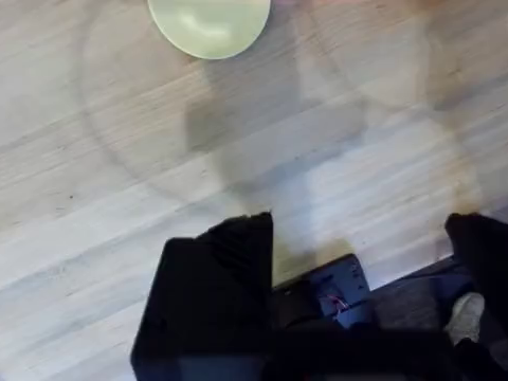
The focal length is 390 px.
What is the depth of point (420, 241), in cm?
51.2
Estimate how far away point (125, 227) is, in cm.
44.1
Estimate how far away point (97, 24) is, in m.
0.36
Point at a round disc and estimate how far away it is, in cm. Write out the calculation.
Pixel: (210, 23)
Edge pixels: (159, 30), (262, 30)
Size in the image = 262 - 159 = 103 px
Actual size ≈ 10.0 cm
Distance = focal length × actual size / size in the image = 390 × 10.0 / 103 = 37.9 cm
